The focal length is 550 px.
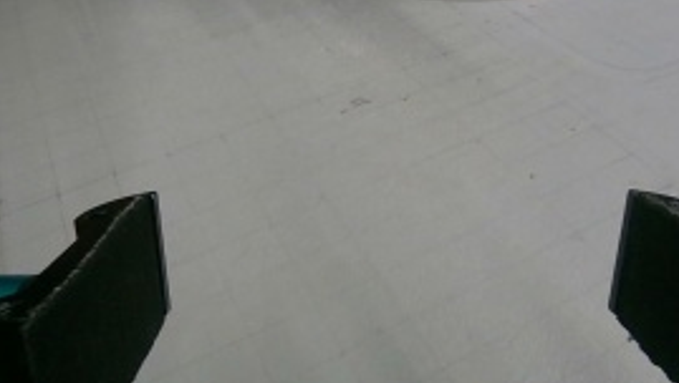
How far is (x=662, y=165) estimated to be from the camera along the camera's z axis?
0.715 ft

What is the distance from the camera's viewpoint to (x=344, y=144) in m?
0.235

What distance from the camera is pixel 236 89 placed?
26.5cm

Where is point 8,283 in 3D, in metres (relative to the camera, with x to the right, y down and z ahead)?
(-0.045, 0.013, 0.074)

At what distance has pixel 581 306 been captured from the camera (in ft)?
0.582

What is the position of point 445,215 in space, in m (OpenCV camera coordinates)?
(0.040, 0.009, 0.206)

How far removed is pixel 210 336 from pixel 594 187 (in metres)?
0.152

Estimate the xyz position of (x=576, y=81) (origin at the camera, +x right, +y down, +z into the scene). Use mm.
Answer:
(110, -51, 256)

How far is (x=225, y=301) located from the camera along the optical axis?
0.185 metres

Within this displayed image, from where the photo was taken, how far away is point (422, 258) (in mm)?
193

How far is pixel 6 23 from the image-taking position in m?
0.319

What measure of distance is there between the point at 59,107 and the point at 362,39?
155 mm

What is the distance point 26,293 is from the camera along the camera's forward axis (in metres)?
0.066

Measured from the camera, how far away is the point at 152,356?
172mm

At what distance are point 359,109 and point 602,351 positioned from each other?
5.49 inches

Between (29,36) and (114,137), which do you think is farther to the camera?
(29,36)

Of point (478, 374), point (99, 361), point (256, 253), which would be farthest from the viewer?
point (256, 253)

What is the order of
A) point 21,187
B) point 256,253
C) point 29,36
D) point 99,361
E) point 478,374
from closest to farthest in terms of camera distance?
point 99,361, point 478,374, point 256,253, point 21,187, point 29,36

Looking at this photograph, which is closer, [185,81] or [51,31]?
[185,81]

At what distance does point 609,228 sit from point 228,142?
6.12 inches

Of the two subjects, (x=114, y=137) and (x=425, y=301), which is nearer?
(x=425, y=301)

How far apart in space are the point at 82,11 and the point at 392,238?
24.8cm
